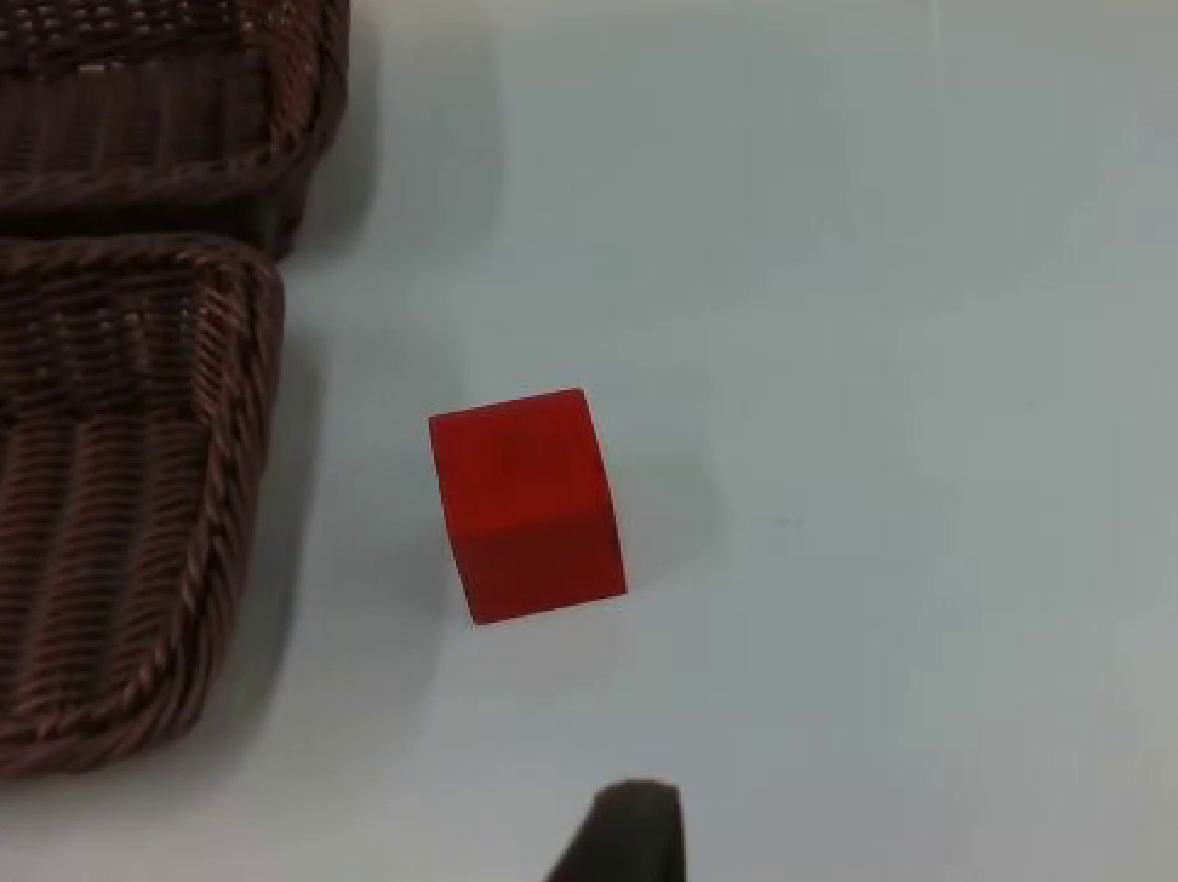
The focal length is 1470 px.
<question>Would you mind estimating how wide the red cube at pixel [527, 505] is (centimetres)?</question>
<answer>4.8</answer>
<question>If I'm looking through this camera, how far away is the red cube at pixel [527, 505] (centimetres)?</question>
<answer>43.3</answer>
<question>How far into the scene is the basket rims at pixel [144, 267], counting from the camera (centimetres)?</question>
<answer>48.0</answer>
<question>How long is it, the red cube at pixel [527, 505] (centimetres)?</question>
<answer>6.8</answer>
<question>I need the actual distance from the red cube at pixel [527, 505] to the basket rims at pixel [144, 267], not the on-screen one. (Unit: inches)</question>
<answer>6.2</answer>
